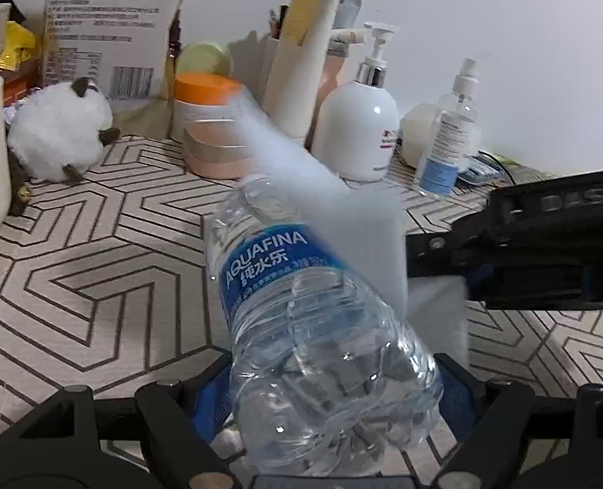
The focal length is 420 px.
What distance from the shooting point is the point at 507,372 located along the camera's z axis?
0.197 m

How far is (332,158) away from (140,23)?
21.1cm

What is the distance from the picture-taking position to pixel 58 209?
246 millimetres

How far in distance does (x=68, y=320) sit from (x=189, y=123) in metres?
0.216

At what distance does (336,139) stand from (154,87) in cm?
17.0

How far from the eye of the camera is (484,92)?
1.756 ft

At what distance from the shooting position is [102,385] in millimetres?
148

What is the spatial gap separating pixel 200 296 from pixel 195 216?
81 mm

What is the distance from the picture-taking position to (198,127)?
13.23 inches

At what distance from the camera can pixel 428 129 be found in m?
0.402

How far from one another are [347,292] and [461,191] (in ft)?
1.113

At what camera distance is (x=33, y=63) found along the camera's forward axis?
1.034 ft

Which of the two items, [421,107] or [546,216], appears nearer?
[546,216]

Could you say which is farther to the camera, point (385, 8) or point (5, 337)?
point (385, 8)

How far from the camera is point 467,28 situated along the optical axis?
0.483 m

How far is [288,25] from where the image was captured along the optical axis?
1.101 ft

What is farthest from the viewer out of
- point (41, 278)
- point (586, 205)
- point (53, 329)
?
point (41, 278)

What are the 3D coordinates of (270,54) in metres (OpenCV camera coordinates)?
(-0.036, -0.207, 0.427)

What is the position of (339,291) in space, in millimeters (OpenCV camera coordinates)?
(11, 14, 122)

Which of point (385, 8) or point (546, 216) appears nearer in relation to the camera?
point (546, 216)

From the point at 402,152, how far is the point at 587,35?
0.402m

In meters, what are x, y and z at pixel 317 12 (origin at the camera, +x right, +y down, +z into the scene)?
(0.010, -0.188, 0.307)

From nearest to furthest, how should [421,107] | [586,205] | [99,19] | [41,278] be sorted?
[586,205] < [41,278] < [99,19] < [421,107]
